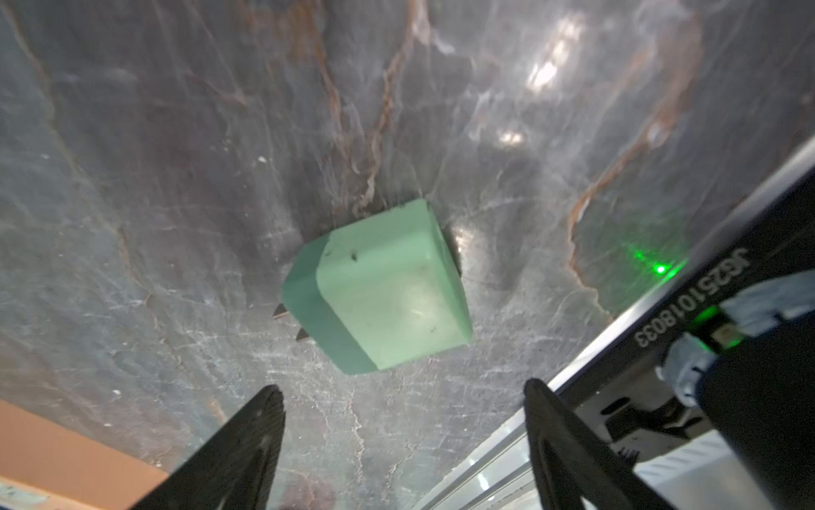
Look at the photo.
Q1. Measure the sideways offset of the square mint-green adapter at 372,287 from the jaws. (in centimetres)
A1. About 0.8 cm left.

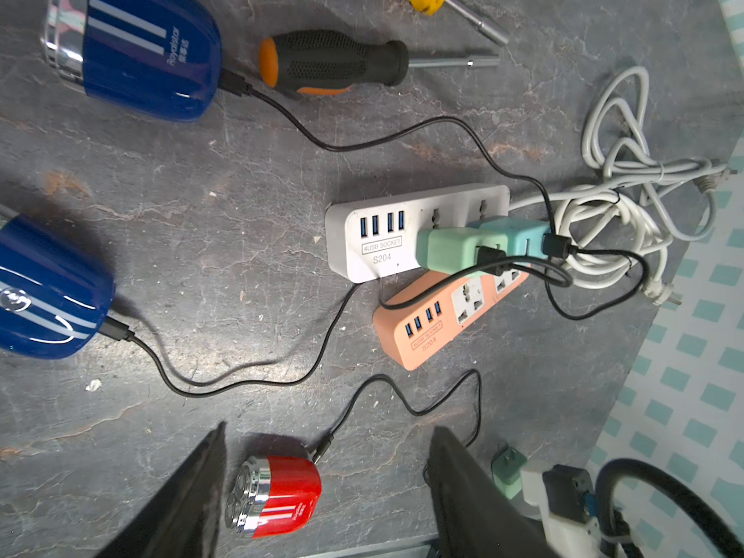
Q2. Measure the sideways offset of the orange power strip at 417,328 from the jaws. (in centimetres)
A2. About 7.5 cm right.

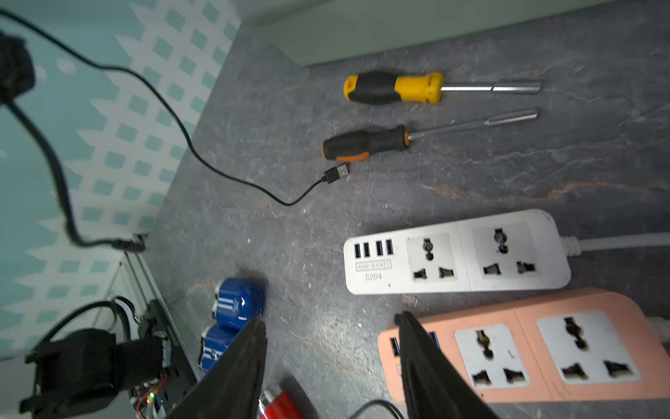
Q3. Measure the sideways offset of the pink power strip at 573,345 from the jaws. (in centimetres)
A3. About 14.4 cm right.

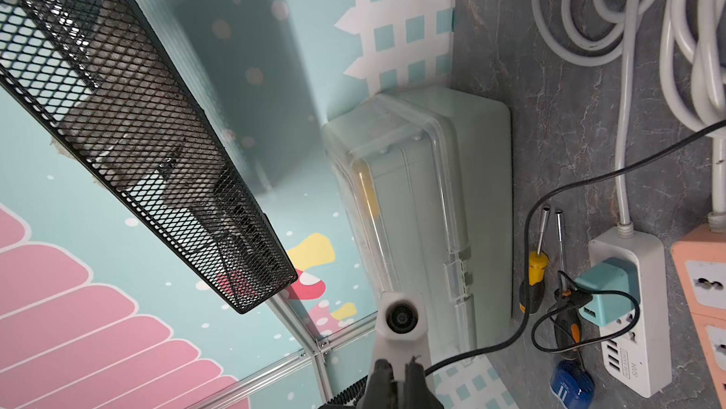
Q4. Measure the sideways offset of the teal adapter at 614,273 from the jaws. (in centimetres)
A4. About 18.9 cm right.

